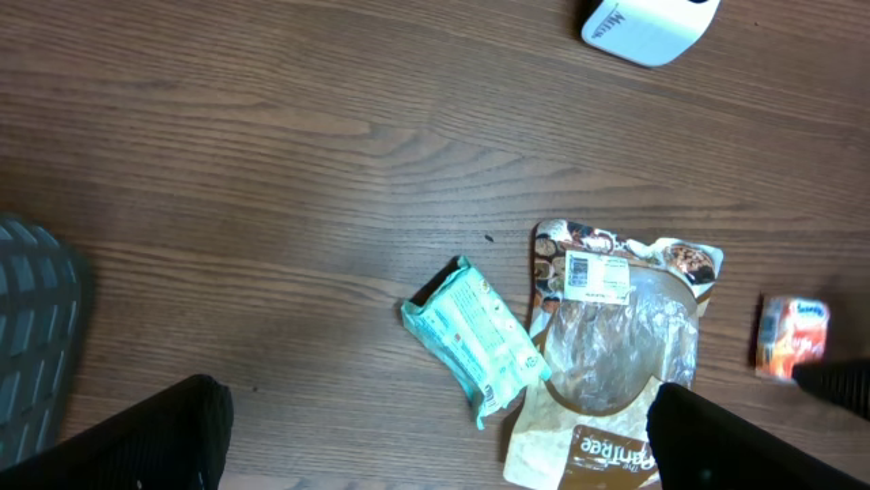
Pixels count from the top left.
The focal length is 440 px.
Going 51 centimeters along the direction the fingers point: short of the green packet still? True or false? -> false
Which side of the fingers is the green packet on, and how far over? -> 2 centimeters right.
